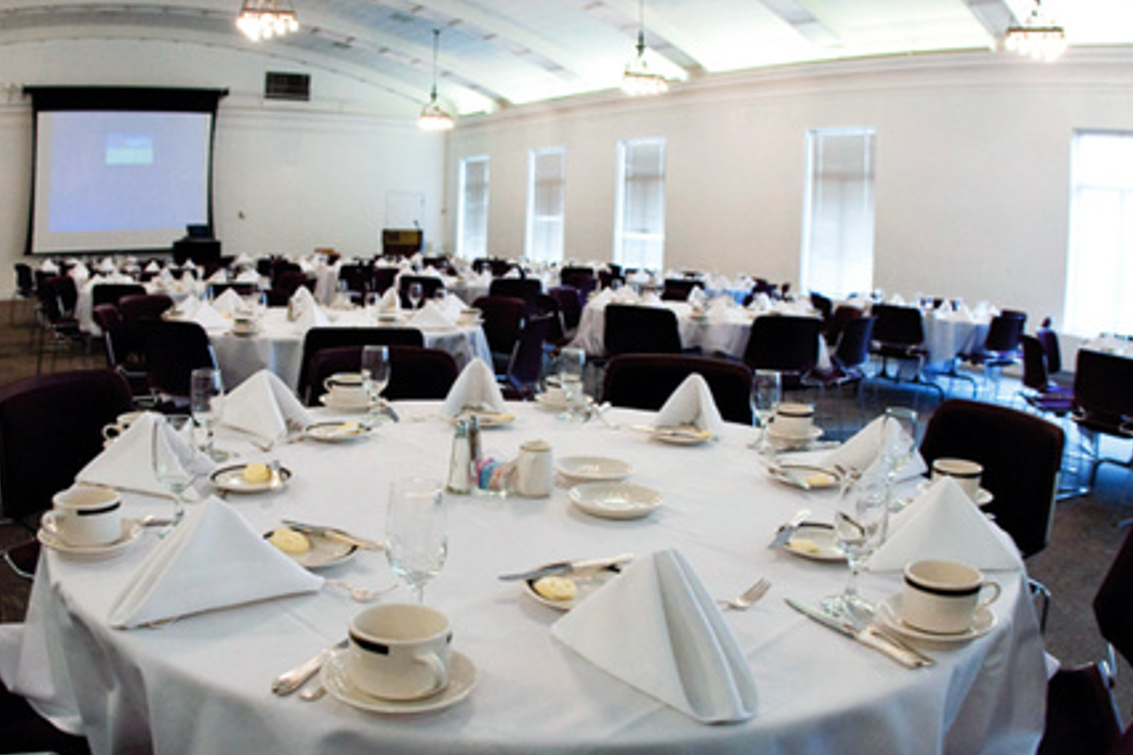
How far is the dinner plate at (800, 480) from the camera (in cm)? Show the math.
Endpoints: (770, 474), (840, 481)
True size: about 17.9 cm
Size in the image = sqrt((840 - 770)^2 + (481 - 474)^2) = 70 px
Focal length: about 990 px
Distance from the camera = focal length * true size / size in the image = 990 * 17.9 / 70 = 253.2 cm
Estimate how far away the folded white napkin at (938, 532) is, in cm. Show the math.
Endpoints: (870, 561), (1023, 561)
True size: about 30.0 cm
Size in the image = 1023 - 870 = 153 px
Distance from the camera = focal length * true size / size in the image = 990 * 30.0 / 153 = 194.1 cm
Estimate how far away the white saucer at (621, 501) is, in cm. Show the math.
Endpoints: (569, 501), (662, 501)
True size: about 21.8 cm
Size in the image = 662 - 569 = 93 px
Distance from the camera = focal length * true size / size in the image = 990 * 21.8 / 93 = 232.1 cm
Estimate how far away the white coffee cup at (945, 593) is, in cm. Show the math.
Endpoints: (897, 597), (995, 597)
True size: about 16.1 cm
Size in the image = 995 - 897 = 98 px
Distance from the camera = focal length * true size / size in the image = 990 * 16.1 / 98 = 162.6 cm
